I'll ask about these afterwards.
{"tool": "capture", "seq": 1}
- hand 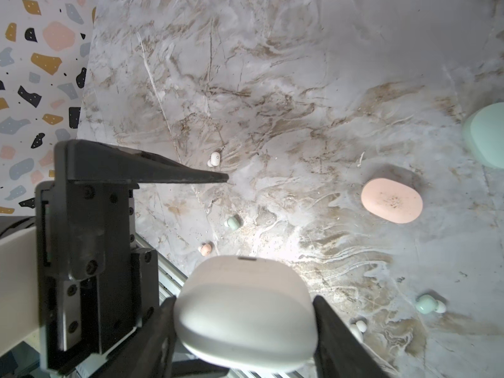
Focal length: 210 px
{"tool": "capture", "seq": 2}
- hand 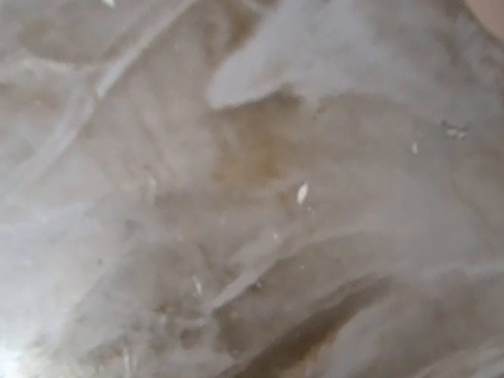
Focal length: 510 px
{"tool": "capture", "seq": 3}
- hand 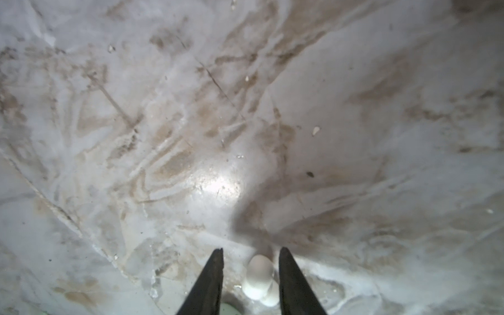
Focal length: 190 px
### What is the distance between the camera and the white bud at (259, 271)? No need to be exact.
100 millimetres

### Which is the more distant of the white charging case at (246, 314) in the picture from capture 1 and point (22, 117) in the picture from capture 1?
point (22, 117) in the picture from capture 1

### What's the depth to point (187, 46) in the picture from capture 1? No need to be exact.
364 millimetres

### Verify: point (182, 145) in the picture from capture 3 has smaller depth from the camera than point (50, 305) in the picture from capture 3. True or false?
true

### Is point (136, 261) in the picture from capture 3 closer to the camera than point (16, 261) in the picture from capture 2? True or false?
false

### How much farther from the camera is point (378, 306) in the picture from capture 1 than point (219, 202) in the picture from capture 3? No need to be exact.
176 millimetres

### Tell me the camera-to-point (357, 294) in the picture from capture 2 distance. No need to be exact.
88 millimetres

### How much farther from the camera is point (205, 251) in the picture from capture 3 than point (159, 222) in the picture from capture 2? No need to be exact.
28 millimetres

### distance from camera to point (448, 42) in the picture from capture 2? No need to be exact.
87 millimetres

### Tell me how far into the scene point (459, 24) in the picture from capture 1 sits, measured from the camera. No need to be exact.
225 millimetres

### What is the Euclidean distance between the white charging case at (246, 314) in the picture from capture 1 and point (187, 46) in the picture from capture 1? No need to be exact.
414 millimetres

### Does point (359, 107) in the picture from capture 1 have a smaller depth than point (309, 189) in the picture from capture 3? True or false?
false

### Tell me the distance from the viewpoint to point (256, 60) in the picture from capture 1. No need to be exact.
316 millimetres

